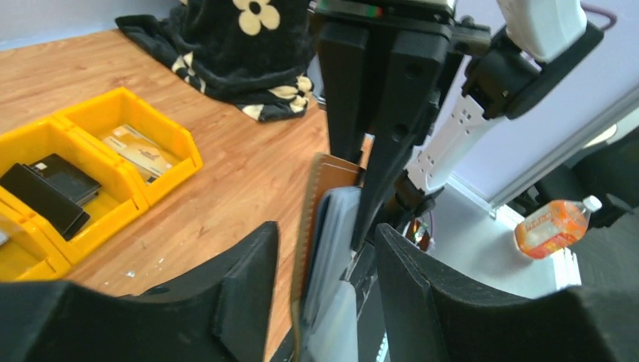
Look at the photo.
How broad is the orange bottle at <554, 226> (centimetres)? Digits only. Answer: 10.7
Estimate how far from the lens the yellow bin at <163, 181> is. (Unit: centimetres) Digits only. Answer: 50.2
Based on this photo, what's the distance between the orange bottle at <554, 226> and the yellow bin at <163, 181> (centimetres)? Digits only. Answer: 83.9
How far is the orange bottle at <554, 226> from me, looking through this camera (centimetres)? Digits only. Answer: 76.0
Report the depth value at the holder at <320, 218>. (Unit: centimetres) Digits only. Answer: 14.9
